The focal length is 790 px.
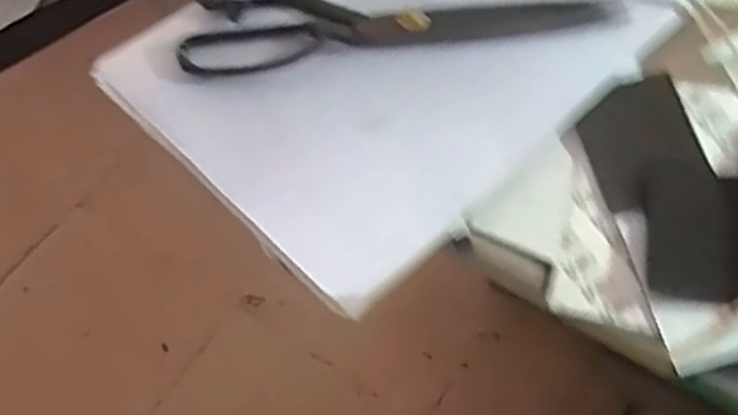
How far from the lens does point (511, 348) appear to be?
1.286 metres

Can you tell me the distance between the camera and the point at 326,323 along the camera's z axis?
1392mm

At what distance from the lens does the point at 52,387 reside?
1.386 meters

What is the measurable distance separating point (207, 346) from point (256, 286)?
127 millimetres

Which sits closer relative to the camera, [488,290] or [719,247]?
[719,247]

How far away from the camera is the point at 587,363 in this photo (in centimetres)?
122.0

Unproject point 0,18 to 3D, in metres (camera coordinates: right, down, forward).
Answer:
(-0.780, -0.406, 1.759)

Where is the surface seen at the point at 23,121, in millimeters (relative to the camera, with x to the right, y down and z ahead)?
(-690, -175, 1666)

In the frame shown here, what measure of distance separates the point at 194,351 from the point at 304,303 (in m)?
0.198

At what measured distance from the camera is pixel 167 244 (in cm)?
148.9

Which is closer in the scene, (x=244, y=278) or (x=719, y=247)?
(x=719, y=247)

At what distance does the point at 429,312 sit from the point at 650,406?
15.25 inches

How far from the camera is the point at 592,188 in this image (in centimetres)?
40.2

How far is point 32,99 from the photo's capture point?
169.4 centimetres

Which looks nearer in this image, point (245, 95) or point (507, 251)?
point (507, 251)

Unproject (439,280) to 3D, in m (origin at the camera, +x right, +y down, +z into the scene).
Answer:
(0.123, 0.125, 1.358)

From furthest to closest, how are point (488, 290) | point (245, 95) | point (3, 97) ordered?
point (3, 97) > point (488, 290) > point (245, 95)

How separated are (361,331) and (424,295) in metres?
0.123

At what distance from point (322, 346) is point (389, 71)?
3.236 ft

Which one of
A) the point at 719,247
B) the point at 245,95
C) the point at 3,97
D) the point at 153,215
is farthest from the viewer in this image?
the point at 3,97

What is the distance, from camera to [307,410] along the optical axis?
1.344 metres

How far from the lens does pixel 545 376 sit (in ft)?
4.072

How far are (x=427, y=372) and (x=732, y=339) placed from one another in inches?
39.01
